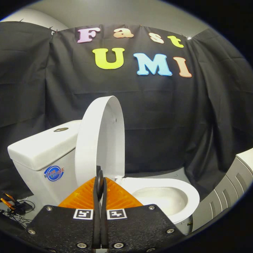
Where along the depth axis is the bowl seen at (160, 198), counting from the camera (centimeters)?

~43.4 centimetres.

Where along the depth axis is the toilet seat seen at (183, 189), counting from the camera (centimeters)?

~38.6 centimetres.

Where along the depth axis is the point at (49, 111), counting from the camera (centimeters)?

~95.4 centimetres.

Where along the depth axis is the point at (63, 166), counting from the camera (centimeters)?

~23.9 centimetres.

